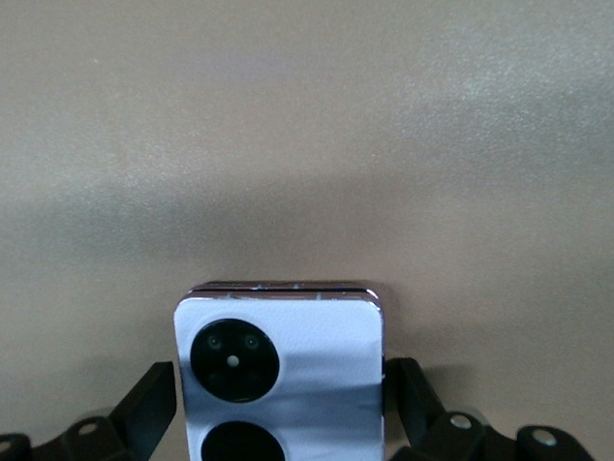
### More than 20cm between the camera and the point at (x=406, y=304)?
no

### I need the actual distance from the phone at (x=280, y=376) to the point at (x=437, y=16), not the on-screen one. Round it. Tell me briefly.
Close to 13cm.

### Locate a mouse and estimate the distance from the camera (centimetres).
This image doesn't seem to have a mouse in it.

